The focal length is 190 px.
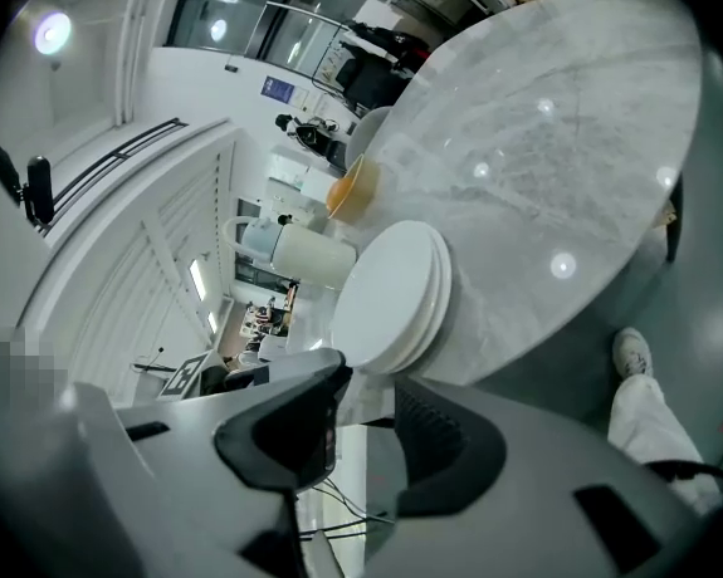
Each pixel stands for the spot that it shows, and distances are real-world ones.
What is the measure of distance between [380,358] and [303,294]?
62.1 cm

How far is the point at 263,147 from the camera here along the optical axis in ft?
7.797

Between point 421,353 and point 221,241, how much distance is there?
16.210 ft

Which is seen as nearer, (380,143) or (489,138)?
(489,138)

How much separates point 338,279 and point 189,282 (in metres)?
4.039

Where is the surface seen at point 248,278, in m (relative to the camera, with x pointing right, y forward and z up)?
(-2.824, 4.322, 0.256)

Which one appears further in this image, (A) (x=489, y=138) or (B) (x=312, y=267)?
(B) (x=312, y=267)

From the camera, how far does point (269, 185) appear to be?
259.7cm

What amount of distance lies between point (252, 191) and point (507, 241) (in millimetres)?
3982

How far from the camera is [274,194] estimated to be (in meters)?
2.711

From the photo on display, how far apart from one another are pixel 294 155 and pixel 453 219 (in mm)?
3178

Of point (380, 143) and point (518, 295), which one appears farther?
point (380, 143)

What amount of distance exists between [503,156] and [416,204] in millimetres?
105

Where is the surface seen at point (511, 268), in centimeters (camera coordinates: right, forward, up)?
(8.7, 9.3, 1.2)

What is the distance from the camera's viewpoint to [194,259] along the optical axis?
7.673ft

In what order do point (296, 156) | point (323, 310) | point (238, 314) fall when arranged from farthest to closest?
1. point (238, 314)
2. point (296, 156)
3. point (323, 310)

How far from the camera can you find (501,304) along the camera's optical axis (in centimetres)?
9.4

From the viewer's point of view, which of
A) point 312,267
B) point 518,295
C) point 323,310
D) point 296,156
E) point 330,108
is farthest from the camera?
point 296,156

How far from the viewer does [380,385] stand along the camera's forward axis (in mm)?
167

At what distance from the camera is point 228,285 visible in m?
4.449

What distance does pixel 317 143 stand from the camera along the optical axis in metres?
1.809

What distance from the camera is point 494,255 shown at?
4.13 inches

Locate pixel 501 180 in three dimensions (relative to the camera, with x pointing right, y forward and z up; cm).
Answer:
(10.1, 10.7, 7.8)
